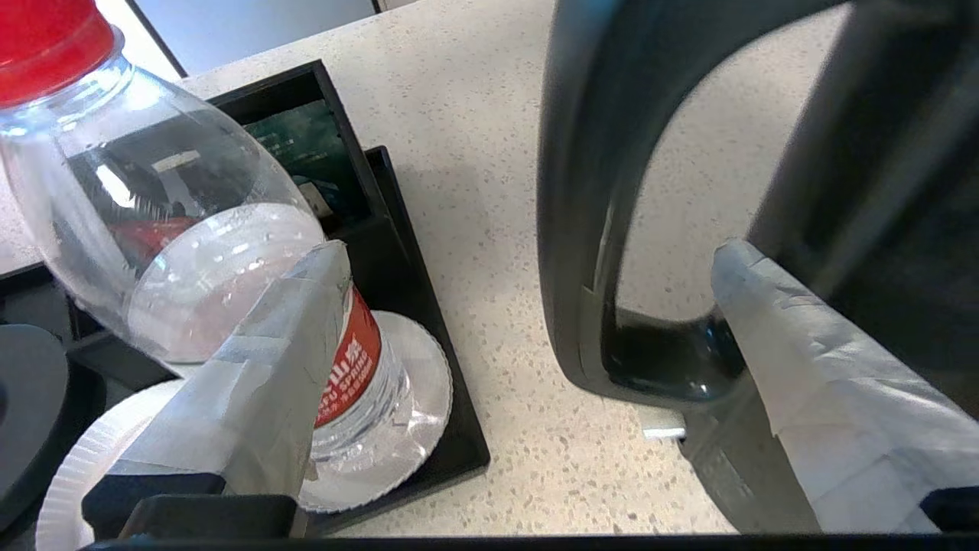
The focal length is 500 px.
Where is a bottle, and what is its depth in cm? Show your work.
Pixel: (171, 220)
Edges: (37, 247), (190, 94)
Span in pixels = √((190 - 37)² + (247 - 94)²) = 216 px
Actual span ≈ 5.0 cm
Depth = focal length · actual span / span in pixels = 500 · 5.0 / 216 = 11.6 cm
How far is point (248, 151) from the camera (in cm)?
13.1
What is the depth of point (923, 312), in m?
0.093
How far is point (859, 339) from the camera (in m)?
0.095
